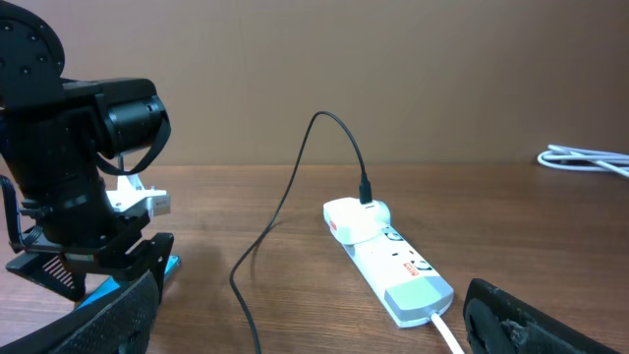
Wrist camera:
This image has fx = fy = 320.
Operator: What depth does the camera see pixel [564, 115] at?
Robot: Roughly 21.7 in.
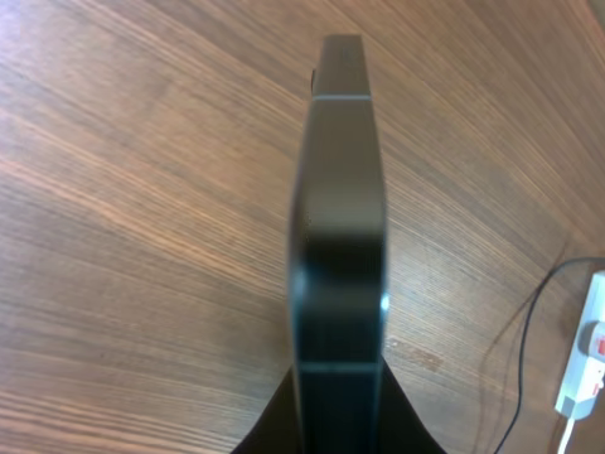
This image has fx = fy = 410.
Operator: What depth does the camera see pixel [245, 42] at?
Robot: Roughly 10.8 in.
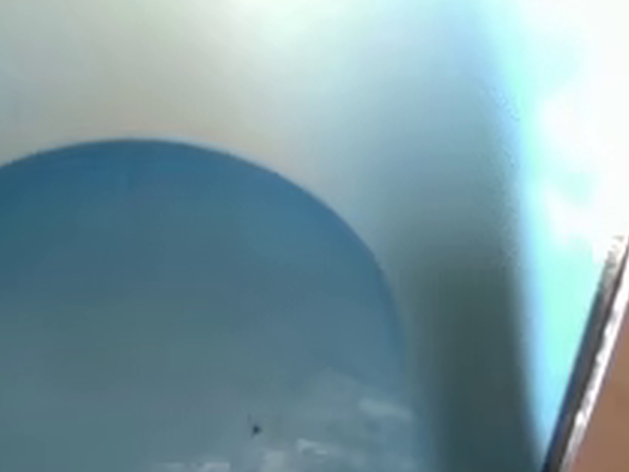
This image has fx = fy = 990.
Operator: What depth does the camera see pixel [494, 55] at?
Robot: Roughly 2.6 in.
